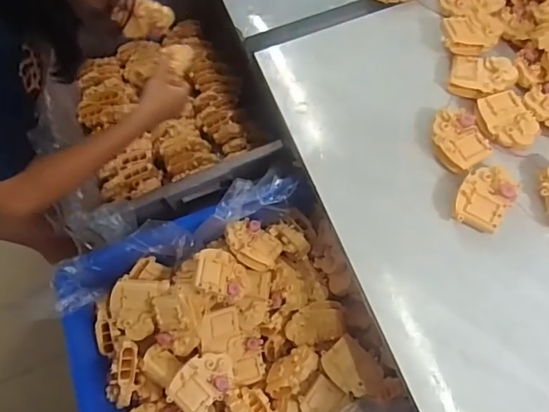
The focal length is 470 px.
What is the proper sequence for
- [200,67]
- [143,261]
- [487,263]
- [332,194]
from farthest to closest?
[200,67] > [143,261] > [332,194] > [487,263]

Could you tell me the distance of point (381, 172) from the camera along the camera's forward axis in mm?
695

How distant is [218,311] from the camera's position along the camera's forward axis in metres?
0.757

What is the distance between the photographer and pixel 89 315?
751 millimetres

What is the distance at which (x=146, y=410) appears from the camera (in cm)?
72.4

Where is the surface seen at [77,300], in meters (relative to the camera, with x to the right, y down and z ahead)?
(-0.291, 0.142, 0.742)

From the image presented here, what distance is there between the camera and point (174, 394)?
0.691 meters

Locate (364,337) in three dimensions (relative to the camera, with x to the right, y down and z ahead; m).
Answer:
(0.148, 0.212, 0.753)

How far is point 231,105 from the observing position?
1.019 meters

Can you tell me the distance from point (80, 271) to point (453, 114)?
24.17 inches

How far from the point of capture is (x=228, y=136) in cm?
99.3

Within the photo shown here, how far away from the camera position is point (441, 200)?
662 mm

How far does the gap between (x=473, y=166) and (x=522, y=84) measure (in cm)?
17.7

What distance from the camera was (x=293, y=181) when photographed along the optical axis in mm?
766

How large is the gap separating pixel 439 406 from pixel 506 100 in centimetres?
44.5

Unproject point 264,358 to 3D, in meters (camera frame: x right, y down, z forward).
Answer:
(-0.014, 0.256, 0.799)

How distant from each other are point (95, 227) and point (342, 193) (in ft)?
1.248

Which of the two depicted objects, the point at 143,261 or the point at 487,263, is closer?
the point at 487,263

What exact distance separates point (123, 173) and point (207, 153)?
0.566 feet

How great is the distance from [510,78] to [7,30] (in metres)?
0.688

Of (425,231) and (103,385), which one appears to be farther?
(103,385)

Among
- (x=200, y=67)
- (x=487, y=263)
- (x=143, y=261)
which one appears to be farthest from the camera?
(x=200, y=67)

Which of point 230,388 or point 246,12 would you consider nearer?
point 230,388
